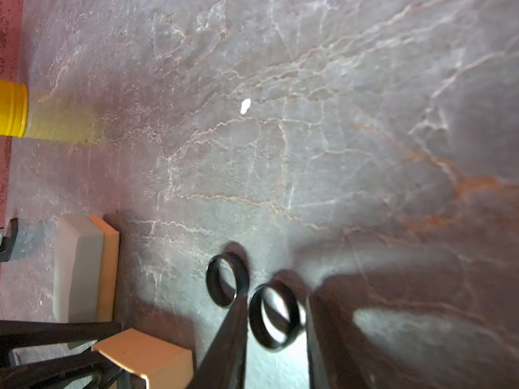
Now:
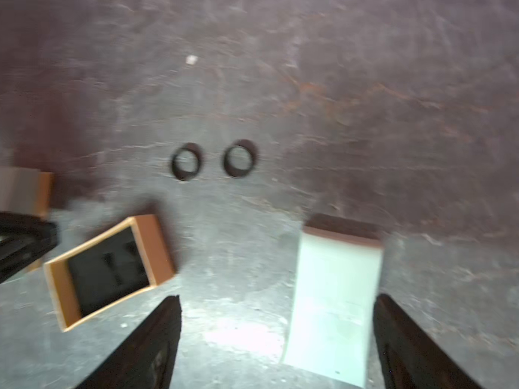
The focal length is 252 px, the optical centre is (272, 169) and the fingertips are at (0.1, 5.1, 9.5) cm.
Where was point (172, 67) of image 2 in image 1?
[222, 118]
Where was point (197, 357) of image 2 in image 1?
out of view
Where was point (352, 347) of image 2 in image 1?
out of view
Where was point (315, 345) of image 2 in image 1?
out of view
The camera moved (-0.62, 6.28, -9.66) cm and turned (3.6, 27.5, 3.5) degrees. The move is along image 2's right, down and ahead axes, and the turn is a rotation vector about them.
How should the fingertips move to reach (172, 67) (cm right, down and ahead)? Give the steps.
In image 1: (222, 118)
Lens distortion: small
Without the rotation = (222, 118) rotated by (-3.6, -27.5, -3.5) degrees = (68, 132)
Shift in x = 68 - 172 = -104 px
Pixels from centre = 68 - 272 = -204 px
Depth = (focal length × move right - pixels from centre × move ahead) / shift = (252 × (-0.62) - (-204) × (-9.66)) / (-104) = (-156.24 - 1970.64) / (-104) = -2126.88 / (-104) = 20.5 cm
Right of the camera ≈ -8.1 cm
Down from the camera ≈ -7.7 cm
Offset = (right, down, depth) - fingertips = (-8.1, -7.7, 20.5) - (0.1, 5.1, 9.5) = (-8.2, -12.8, 11.0) cm
Between the fingers? no
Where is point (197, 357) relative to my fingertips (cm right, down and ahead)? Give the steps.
In image 1: out of view, so can't triangulate
Estimated depth ≈ 18.4 cm
Right of the camera ≈ -5.5 cm
Down from the camera ≈ 12.8 cm
Offset = (right, down, depth) - fingertips = (-5.5, 12.8, 18.4) - (0.1, 5.1, 9.5) = (-5.6, 7.7, 8.9) cm
Between the fingers? no
